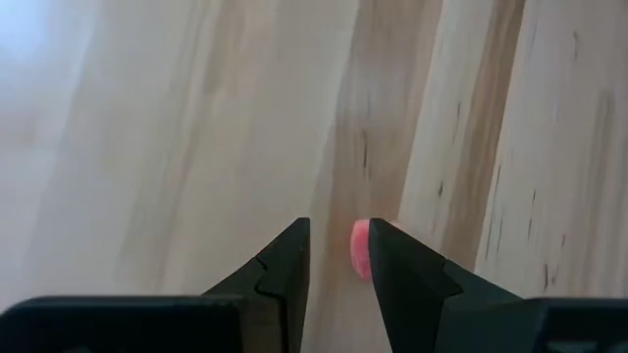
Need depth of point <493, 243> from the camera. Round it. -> 16 cm
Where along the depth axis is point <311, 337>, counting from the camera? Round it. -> 15 cm
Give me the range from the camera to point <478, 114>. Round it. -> 16 cm
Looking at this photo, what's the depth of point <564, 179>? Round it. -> 16 cm
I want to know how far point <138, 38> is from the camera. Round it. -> 16 cm
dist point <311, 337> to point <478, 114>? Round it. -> 14 cm
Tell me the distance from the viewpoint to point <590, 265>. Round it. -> 16 cm
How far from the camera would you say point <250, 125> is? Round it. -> 16 cm
